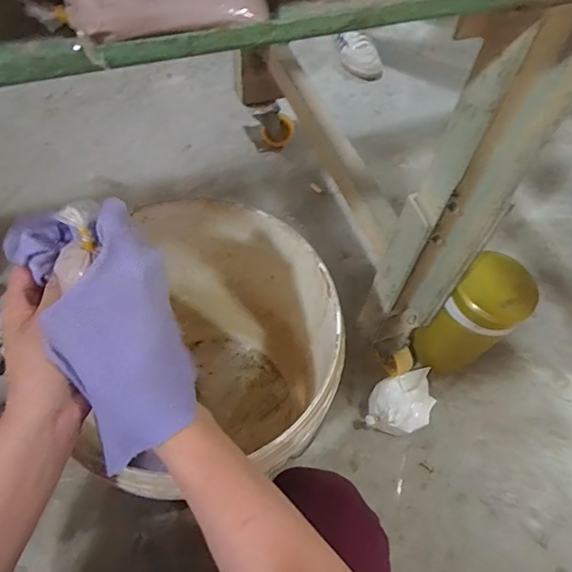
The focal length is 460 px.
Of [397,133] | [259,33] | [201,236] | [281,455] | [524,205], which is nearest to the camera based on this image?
[259,33]

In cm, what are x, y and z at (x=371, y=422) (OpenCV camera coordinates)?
(14.2, 22.6, 76.1)

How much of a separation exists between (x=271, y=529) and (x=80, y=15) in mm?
323

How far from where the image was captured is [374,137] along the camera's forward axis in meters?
1.111

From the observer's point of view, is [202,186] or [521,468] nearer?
[521,468]

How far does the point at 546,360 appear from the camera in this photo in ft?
2.832

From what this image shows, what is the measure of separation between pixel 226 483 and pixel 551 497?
0.645 metres

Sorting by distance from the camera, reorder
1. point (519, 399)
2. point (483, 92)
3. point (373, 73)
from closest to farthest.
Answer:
point (483, 92) → point (519, 399) → point (373, 73)

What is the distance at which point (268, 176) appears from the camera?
1056 millimetres

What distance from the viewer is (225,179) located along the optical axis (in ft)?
3.440

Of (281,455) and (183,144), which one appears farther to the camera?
(183,144)

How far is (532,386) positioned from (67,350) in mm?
794

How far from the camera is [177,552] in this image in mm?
638

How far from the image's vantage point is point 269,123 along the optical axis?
3.421 ft

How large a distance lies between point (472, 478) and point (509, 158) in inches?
20.21

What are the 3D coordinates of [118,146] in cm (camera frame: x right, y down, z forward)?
(-37.2, -31.1, 102.4)

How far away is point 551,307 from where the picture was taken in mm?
919

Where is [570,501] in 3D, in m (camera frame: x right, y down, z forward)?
(0.457, 0.346, 0.738)

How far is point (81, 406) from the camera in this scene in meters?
0.318

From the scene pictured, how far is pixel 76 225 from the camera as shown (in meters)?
0.299

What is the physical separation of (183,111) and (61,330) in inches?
35.85

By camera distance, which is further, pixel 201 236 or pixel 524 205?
pixel 524 205

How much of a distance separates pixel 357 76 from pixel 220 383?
0.934 meters
